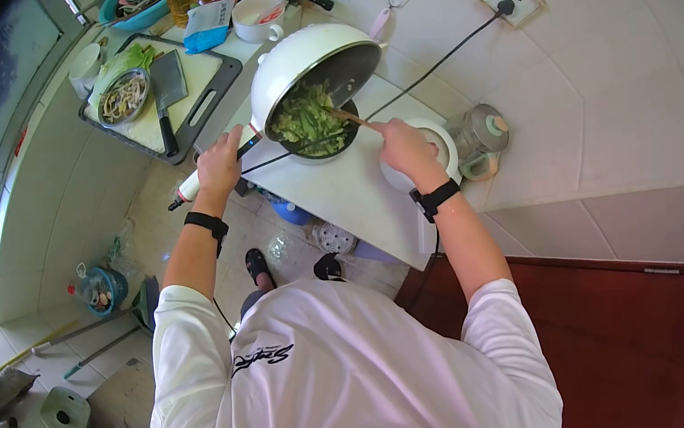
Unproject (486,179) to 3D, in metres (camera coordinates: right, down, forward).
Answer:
(0.399, -0.103, 0.691)

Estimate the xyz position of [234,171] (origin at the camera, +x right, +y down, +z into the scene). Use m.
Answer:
(-0.199, -0.081, 0.484)

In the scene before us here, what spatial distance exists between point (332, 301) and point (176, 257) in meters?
0.243

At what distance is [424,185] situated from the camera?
0.418 metres

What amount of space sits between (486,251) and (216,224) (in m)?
0.436

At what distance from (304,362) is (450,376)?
0.154 meters

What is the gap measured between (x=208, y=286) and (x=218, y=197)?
5.95 inches

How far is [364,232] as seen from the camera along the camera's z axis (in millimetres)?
720

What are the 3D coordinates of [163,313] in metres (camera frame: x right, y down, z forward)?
(-0.238, 0.123, 0.290)

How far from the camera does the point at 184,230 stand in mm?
382

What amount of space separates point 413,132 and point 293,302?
333mm

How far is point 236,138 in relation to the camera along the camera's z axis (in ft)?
1.528

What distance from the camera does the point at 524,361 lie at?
0.234 meters

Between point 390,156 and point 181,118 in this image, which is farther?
point 181,118

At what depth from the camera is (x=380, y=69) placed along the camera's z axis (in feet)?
2.427

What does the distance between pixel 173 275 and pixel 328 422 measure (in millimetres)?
288

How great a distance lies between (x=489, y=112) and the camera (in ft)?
2.118

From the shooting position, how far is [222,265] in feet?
4.222

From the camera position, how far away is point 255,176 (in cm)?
67.4
